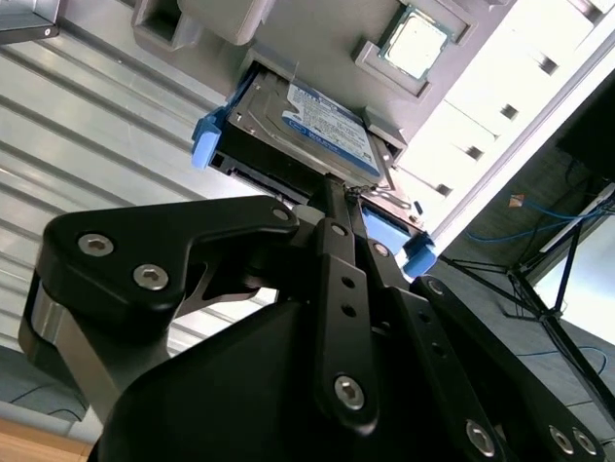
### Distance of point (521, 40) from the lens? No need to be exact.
27 centimetres

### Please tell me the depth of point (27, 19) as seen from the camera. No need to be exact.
24 centimetres

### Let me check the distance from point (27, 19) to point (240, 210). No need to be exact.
25 centimetres

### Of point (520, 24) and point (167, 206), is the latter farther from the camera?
No

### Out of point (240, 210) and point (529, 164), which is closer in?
Point (240, 210)

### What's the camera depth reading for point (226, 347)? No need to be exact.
7 centimetres

